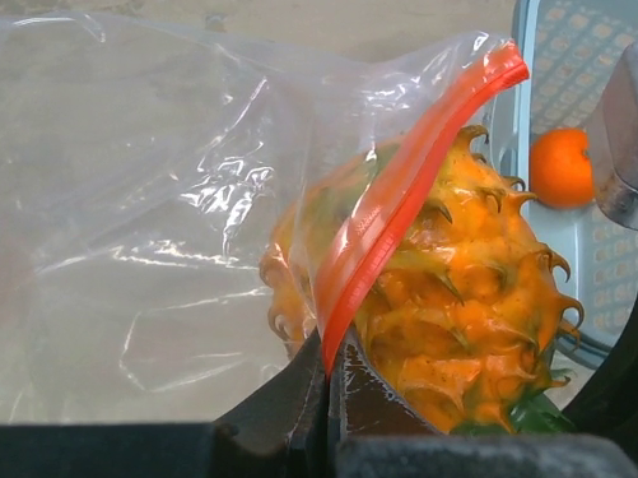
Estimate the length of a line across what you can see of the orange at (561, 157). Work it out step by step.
Actual span ≈ 7.5 cm
Opposite edges: (561, 128), (561, 208)
Apparent span = 208 - 128 = 80 px
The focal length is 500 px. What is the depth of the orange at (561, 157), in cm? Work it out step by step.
Distance from the camera = focal length × actual span / apparent span = 500 × 7.5 / 80 = 46.9 cm
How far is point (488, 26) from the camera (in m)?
0.569
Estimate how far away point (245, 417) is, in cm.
7.9
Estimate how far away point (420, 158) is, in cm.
12.6
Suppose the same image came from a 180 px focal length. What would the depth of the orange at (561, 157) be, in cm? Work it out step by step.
Distance from the camera = focal length × actual span / apparent span = 180 × 7.5 / 80 = 16.9 cm
